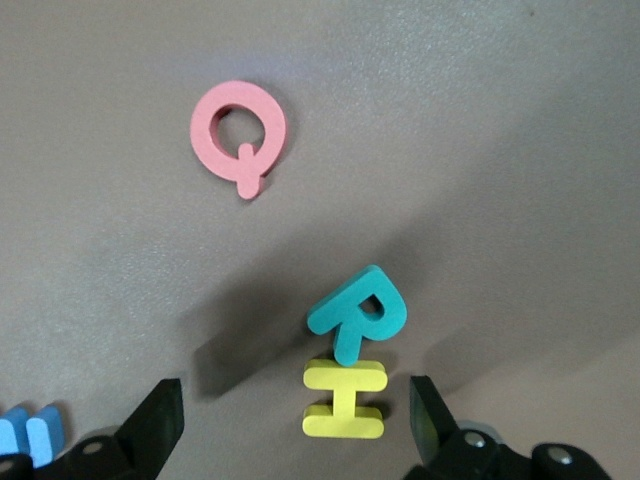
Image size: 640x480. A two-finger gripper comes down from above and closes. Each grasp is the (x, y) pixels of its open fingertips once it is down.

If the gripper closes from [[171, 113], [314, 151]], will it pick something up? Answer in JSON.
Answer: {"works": true}

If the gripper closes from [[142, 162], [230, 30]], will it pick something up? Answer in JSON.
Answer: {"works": false, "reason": "slips"}

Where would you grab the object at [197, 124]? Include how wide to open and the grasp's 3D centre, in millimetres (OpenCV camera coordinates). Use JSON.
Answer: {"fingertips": [[216, 218], [264, 54]], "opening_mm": 59, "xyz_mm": [-29, -36, 136]}

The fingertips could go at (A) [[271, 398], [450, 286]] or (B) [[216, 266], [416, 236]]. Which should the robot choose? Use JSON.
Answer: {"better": "A", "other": "slips"}

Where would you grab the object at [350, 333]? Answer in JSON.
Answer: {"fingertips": [[319, 447], [393, 249]]}

